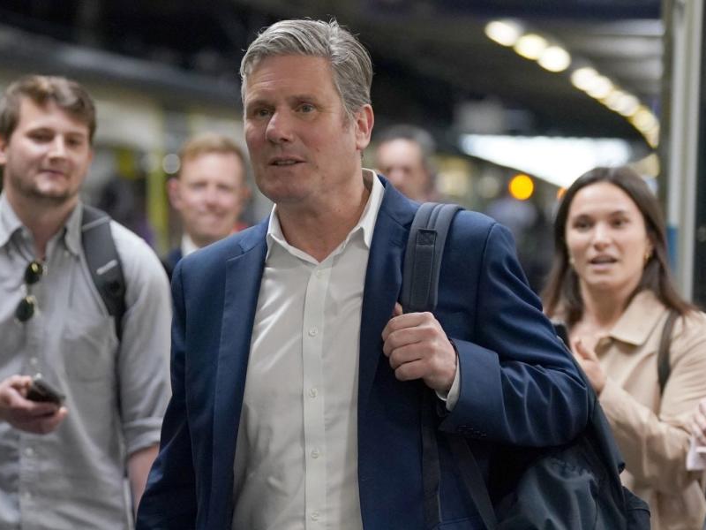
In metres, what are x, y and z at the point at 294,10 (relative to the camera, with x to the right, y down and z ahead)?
(-1.03, -4.47, 24.35)

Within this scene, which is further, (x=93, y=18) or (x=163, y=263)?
(x=93, y=18)

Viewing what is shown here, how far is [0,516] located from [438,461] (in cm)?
195

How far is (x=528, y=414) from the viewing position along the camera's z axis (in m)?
2.74

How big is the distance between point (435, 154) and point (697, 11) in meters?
19.0

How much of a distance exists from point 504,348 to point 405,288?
23cm

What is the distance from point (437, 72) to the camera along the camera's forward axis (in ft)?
105

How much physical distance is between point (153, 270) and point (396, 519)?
6.78ft

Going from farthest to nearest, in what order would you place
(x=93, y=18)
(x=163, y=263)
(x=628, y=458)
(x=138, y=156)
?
1. (x=93, y=18)
2. (x=138, y=156)
3. (x=163, y=263)
4. (x=628, y=458)

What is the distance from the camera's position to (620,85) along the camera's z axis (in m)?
29.0

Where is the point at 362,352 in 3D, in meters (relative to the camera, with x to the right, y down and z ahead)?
(0.02, 0.18, 2.80)

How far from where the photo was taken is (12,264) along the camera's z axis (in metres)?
4.51

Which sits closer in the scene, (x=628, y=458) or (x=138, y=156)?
(x=628, y=458)

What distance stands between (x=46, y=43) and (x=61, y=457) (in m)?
8.11

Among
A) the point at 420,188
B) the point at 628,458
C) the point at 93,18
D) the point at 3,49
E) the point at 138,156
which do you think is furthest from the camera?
the point at 93,18

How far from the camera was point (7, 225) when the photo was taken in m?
4.51

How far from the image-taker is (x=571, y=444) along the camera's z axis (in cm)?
286

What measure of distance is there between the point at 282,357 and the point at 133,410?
1689 mm

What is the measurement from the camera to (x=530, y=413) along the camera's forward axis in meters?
2.75

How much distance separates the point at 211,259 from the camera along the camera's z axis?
309 centimetres

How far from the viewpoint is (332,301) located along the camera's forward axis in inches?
115

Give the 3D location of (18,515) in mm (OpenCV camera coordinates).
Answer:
(-1024, 765, 4237)
